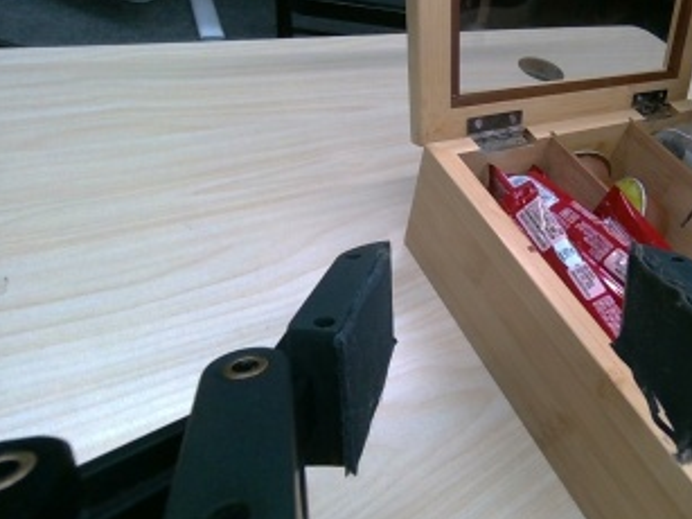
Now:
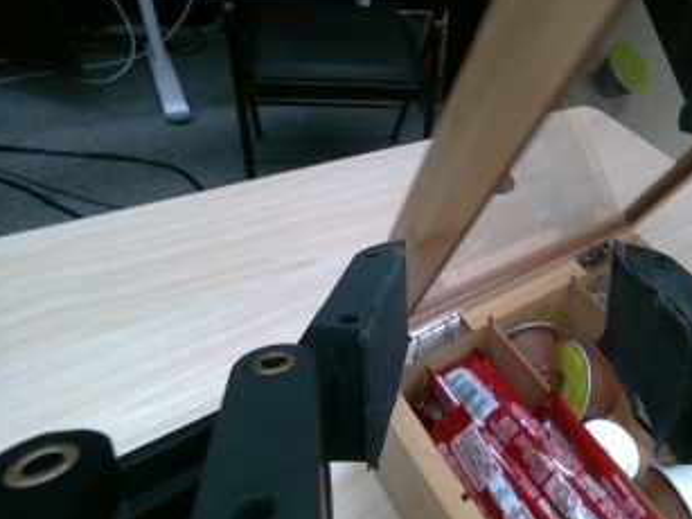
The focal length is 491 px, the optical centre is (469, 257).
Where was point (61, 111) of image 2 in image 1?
[99, 25]
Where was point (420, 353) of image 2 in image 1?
[483, 150]
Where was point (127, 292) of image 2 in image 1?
[191, 104]
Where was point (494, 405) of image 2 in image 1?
[555, 200]
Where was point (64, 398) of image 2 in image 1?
[135, 175]
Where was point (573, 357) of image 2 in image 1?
[627, 187]
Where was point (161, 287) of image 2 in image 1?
[223, 106]
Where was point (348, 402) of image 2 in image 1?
on the gripper
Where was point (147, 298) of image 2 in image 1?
[211, 112]
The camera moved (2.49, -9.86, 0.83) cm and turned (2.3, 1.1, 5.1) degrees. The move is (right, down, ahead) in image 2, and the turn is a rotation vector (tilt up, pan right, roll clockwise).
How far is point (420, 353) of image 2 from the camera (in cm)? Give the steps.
Same point in image 1: (483, 150)
Lens distortion: small
Corrected for the turn = (483, 150) rotated by (-2.3, -1.1, -5.1) degrees = (465, 170)
Shift in y = 170 - 353 = -183 px
Pixels from centre = 170 - 257 = -87 px
Depth = (focal length · move down - pixels from centre · move ahead) / shift = (491 · (-9.86) - (-87) · 0.83) / (-183) = (-4841.26 - (-72.21)) / (-183) = -4769.05 / (-183) = 26.1 cm
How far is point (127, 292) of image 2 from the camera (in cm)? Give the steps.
Same point in image 1: (191, 104)
Lens distortion: small
Corrected for the turn = (191, 104) rotated by (-2.3, -1.1, -5.1) degrees = (170, 149)
Shift in y = 149 - 292 = -143 px
Pixels from centre = 149 - 257 = -108 px
Depth = (focal length · move down - pixels from centre · move ahead) / shift = (491 · (-9.86) - (-108) · 0.83) / (-143) = (-4841.26 - (-89.64)) / (-143) = -4751.62 / (-143) = 33.2 cm
